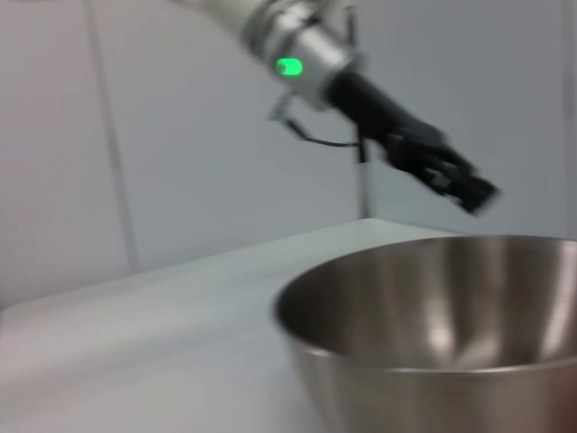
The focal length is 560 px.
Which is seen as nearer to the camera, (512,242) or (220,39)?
(512,242)

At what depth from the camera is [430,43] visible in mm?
789

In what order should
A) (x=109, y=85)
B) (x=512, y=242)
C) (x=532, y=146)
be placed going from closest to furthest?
(x=512, y=242) < (x=532, y=146) < (x=109, y=85)

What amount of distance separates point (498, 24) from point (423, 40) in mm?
141

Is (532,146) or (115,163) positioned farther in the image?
(115,163)

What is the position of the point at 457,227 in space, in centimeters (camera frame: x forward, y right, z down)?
(82.0, 24.5, 1.6)

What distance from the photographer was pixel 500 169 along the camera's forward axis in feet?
2.371

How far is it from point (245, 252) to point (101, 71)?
36.9cm

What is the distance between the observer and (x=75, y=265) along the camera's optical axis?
90.1 cm

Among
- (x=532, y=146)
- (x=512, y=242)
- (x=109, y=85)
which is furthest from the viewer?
(x=109, y=85)

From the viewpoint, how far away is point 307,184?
1.017 metres

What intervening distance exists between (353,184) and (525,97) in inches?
16.60

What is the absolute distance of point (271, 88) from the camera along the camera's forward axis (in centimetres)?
96.6

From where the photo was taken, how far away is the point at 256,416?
0.462 m

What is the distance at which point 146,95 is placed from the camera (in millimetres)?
897

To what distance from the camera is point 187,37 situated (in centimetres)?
90.6

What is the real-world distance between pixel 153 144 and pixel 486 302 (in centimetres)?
63.6

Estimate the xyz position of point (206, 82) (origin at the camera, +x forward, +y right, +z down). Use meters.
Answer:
(0.926, -0.134, -0.218)

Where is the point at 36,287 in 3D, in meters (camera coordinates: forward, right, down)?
(0.885, -0.389, 0.110)

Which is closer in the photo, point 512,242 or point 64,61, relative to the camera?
point 512,242

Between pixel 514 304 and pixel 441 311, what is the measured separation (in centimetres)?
5.2

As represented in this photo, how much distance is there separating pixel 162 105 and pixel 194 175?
0.402 feet

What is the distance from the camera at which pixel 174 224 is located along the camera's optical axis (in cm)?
94.6
